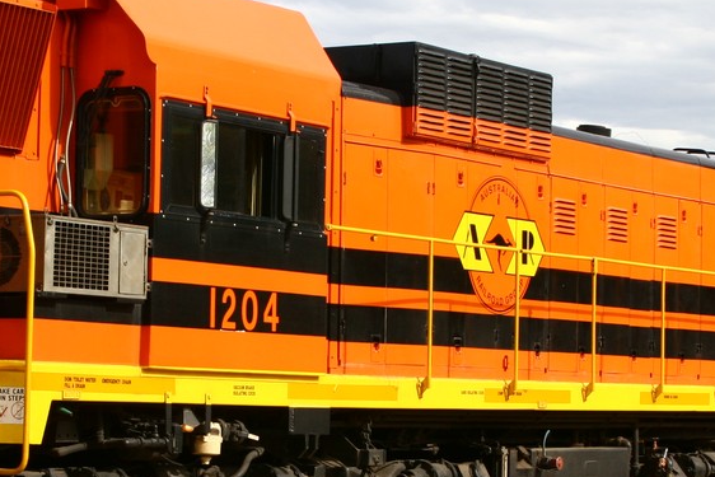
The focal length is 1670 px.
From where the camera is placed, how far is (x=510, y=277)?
13875 millimetres

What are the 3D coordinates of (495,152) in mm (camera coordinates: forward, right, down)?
(13761, 1130, -706)

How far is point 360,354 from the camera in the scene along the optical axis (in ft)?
40.4

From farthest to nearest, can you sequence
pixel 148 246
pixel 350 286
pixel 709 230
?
pixel 709 230
pixel 350 286
pixel 148 246

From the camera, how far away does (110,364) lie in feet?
33.4

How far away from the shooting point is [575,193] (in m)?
14.7

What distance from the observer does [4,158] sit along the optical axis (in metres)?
10.2

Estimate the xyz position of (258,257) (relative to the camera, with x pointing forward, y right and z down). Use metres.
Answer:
(11.15, -0.66, 0.13)

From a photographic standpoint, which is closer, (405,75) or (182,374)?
(182,374)

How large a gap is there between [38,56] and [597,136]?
6531 mm

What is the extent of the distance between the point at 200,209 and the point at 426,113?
9.54ft

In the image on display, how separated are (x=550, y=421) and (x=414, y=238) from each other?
270 centimetres

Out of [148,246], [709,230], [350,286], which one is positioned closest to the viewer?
[148,246]

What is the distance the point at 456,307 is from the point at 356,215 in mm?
1369

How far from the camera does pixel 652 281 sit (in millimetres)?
15584

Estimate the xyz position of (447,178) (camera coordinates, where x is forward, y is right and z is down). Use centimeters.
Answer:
(1328, 71, -47)

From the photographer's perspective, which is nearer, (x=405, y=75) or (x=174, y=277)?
(x=174, y=277)

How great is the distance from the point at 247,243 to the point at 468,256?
2.89m

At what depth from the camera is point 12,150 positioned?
10.3 meters

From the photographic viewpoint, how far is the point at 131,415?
34.5 ft

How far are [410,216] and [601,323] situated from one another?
2730 mm

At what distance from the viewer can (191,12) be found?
10989 mm

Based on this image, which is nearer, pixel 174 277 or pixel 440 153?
pixel 174 277
